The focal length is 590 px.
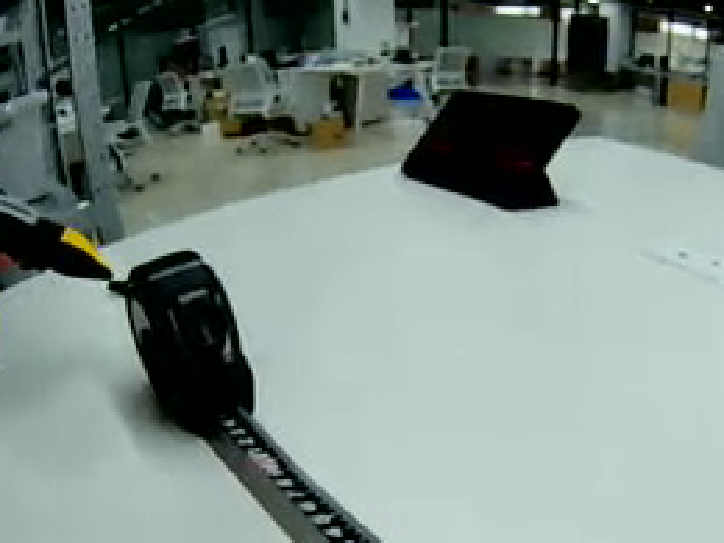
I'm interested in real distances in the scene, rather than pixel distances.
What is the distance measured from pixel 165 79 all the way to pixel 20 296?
5734mm

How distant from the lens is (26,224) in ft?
1.124

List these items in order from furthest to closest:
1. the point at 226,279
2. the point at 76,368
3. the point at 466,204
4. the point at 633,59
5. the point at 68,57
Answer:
the point at 633,59 > the point at 68,57 > the point at 466,204 > the point at 226,279 > the point at 76,368

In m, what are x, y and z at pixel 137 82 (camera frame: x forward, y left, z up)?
(5.741, 2.342, 2.101)

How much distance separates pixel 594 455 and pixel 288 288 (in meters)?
0.269

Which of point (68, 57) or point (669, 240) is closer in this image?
point (669, 240)

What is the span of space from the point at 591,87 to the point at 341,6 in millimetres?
2702

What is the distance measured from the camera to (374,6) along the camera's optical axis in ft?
19.438

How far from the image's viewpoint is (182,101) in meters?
5.531

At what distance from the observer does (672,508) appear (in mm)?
212

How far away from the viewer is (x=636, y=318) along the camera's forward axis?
36.3 cm

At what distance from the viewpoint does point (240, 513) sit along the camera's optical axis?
23.5 centimetres

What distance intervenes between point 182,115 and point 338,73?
1948mm

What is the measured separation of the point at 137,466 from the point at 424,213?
1.301 ft

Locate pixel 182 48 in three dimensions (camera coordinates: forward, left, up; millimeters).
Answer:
(5865, 1916, 2474)

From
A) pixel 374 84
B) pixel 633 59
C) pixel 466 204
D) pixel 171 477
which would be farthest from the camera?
pixel 633 59

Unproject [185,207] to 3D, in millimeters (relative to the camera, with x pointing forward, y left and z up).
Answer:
(3268, 1000, 396)

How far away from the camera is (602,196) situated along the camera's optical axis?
614mm

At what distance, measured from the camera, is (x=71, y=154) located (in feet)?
4.001

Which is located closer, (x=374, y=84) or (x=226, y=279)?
(x=226, y=279)

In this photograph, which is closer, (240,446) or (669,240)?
(240,446)

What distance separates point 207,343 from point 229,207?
0.448 meters

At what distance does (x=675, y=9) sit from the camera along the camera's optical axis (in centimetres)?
511.9
